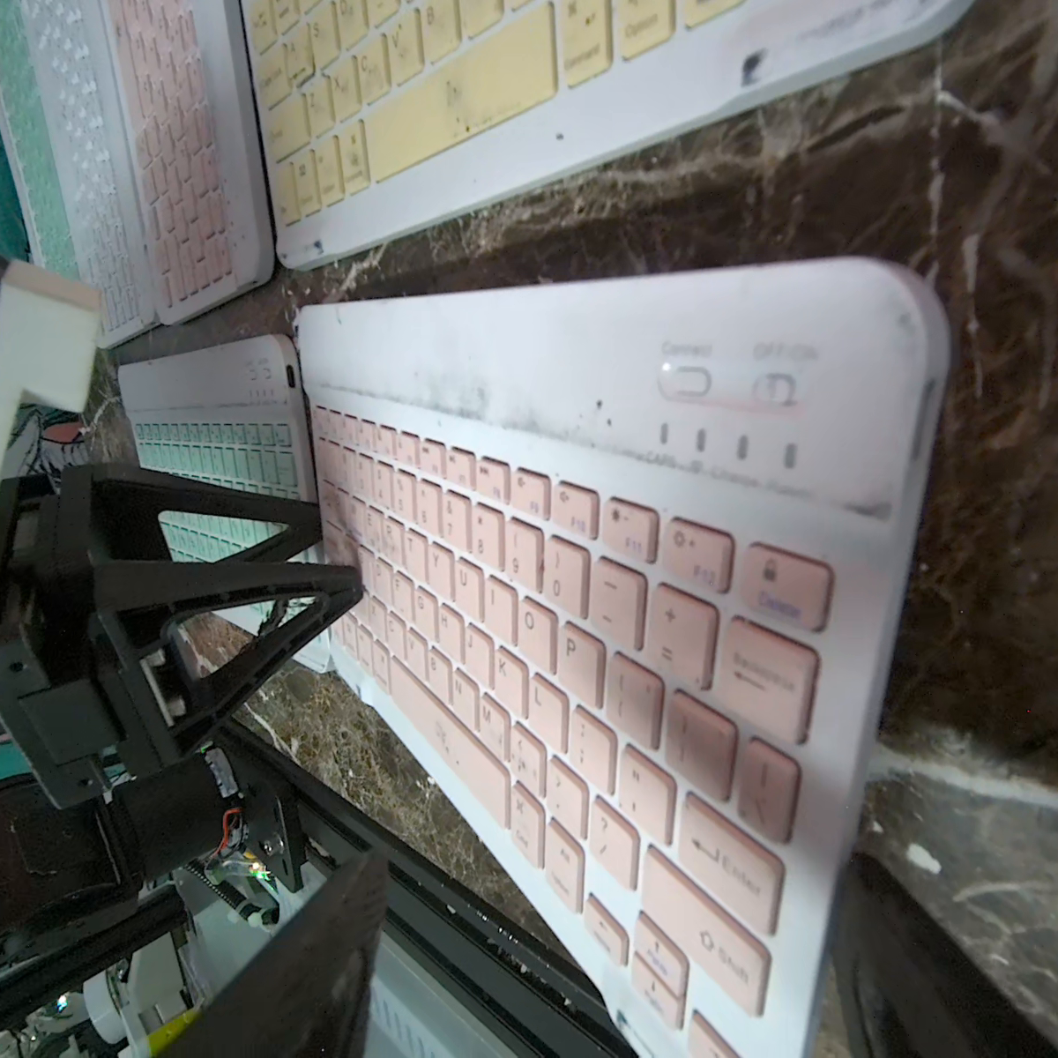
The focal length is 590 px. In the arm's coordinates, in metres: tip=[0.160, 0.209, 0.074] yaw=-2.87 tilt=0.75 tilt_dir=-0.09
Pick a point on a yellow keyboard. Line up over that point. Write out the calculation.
Yellow keyboard: at (524, 90)
Where the gripper would land: (697, 798)
Offset right in the image ≈ -0.074 m
Offset up in the image ≈ 0.141 m
Image right, in the arm's axes = (cos(yaw), sin(yaw)) = (cos(-2.87), sin(-2.87)) = (-0.963, -0.268)
Image up, in the arm's axes = (-sin(yaw), cos(yaw)) = (0.268, -0.963)
Move = offset right × image right + offset up × image up = -0.074 × (-0.963, -0.268) + 0.141 × (0.268, -0.963) = (0.109, -0.116) m
Target = tip + move = (0.160, 0.209) + (0.109, -0.116) = (0.269, 0.093) m
Length of the move = √(0.109² + (-0.116)²) = 0.159 m
Lined up before the move (within 0.02 m)? 0.159 ≥ 0.02, so no
